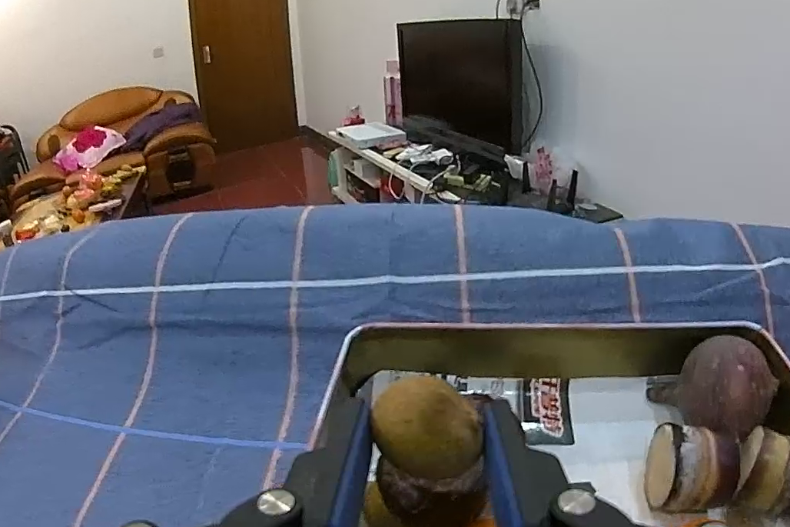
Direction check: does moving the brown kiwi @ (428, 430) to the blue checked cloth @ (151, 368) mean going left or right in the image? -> left
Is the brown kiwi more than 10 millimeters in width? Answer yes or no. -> Yes.
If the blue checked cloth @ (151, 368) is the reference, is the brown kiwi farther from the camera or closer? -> closer
